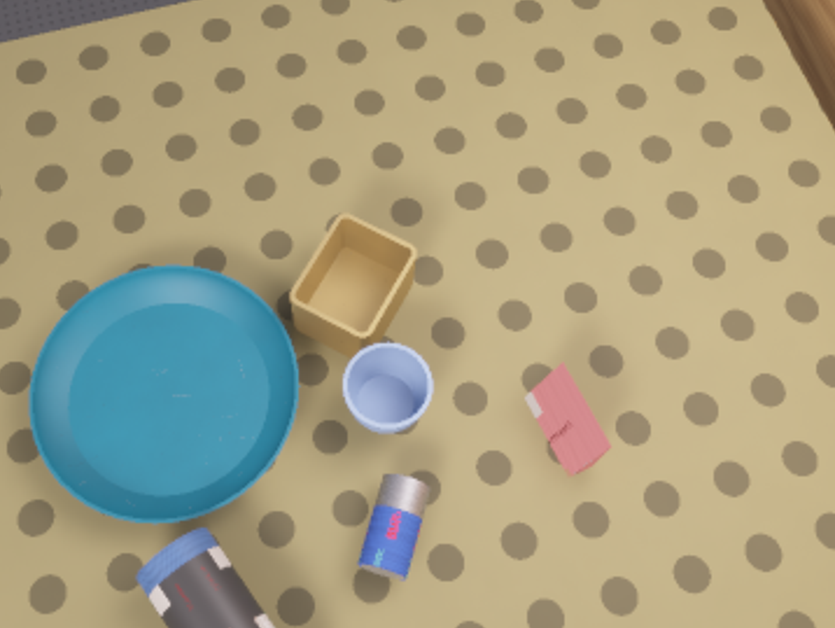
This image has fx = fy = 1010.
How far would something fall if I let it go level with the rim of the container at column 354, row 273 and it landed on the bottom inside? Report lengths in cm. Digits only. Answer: 4.9
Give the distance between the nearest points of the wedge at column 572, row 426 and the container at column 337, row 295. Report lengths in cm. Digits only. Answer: 10.9
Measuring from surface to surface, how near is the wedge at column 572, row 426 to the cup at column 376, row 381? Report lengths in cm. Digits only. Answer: 7.6
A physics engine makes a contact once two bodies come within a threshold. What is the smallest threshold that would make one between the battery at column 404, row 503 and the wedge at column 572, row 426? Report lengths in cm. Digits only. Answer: 9.4
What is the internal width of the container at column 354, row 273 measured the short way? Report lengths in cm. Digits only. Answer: 5.7
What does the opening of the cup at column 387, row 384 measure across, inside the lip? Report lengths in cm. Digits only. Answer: 5.4
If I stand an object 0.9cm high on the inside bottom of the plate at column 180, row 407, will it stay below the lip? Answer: yep
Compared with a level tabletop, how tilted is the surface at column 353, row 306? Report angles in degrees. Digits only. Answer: 0
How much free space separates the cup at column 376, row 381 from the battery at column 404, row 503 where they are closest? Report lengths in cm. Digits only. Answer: 2.7
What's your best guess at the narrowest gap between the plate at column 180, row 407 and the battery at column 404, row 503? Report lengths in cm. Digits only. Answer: 6.9
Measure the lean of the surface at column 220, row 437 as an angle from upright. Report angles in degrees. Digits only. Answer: 90
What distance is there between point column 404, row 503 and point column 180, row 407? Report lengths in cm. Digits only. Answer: 17.2
